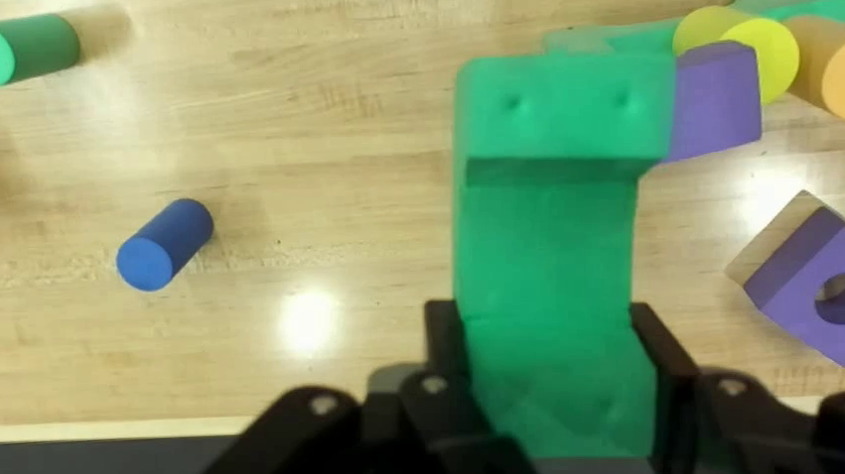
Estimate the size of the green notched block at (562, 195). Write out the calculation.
True span ≈ 7.7 cm
Edge pixels: (557, 456), (565, 54)
Span in pixels = √((565 − 557)² + (456 − 54)²) = 402 px
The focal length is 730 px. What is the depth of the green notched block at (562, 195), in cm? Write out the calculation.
Depth = focal length × true span ÷ span in pixels = 730 × 7.7 ÷ 402 = 14.0 cm
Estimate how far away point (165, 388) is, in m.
0.602
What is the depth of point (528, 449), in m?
0.143
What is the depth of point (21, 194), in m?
0.546
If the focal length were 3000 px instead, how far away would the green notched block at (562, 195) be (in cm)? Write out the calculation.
Depth = focal length × true span ÷ span in pixels = 3000 × 7.7 ÷ 402 = 57.5 cm
